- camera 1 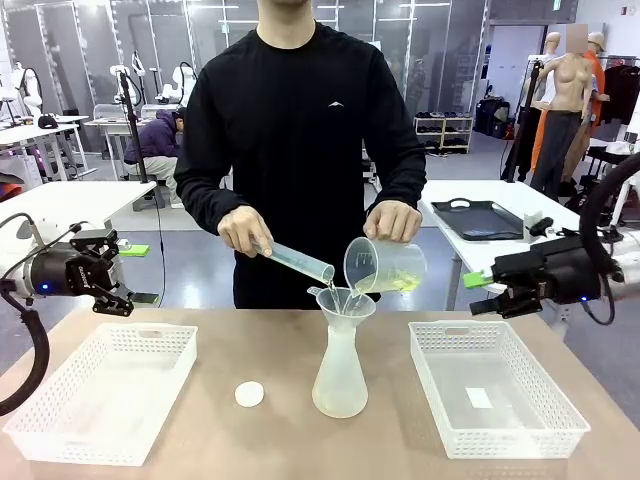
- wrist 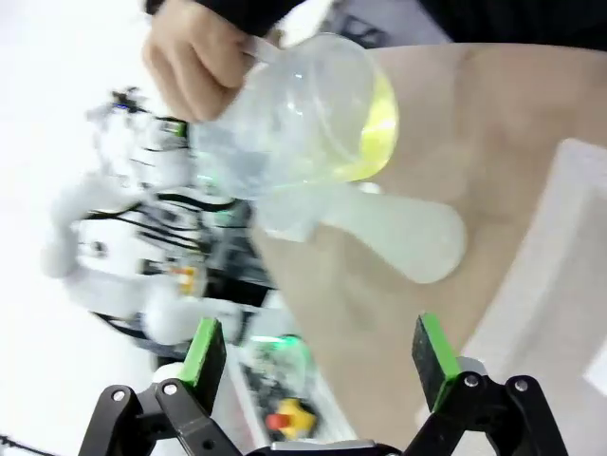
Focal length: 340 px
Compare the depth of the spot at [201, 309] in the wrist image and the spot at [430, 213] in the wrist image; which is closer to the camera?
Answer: The spot at [430, 213] in the wrist image.
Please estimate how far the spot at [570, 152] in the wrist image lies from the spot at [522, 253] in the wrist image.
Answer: 12.3 centimeters.
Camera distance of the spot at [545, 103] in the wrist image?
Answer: 31.4 centimeters.
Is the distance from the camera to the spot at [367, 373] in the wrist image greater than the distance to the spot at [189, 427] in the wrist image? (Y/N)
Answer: Y.
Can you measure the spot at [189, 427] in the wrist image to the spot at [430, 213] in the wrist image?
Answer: 34.4 centimeters.
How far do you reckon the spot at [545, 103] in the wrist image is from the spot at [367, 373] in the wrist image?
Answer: 42.8 centimeters.
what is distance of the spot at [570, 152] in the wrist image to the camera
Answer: 27.8 centimeters.
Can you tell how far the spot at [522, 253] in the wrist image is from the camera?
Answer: 31.0 centimeters.
